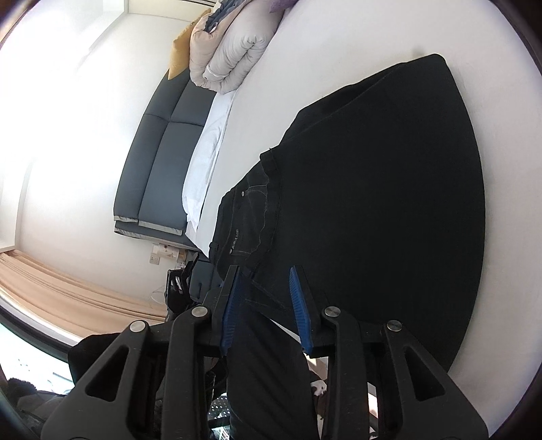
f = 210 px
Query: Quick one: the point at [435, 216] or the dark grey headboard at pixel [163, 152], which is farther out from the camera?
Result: the dark grey headboard at pixel [163, 152]
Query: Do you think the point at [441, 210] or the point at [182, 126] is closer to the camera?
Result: the point at [441, 210]
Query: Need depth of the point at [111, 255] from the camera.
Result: ~56.3 inches
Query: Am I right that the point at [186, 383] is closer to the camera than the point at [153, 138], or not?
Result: yes
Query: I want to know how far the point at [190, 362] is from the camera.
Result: ~2.0 inches
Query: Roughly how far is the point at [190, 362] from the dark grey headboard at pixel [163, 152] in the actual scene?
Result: ~72.4 inches
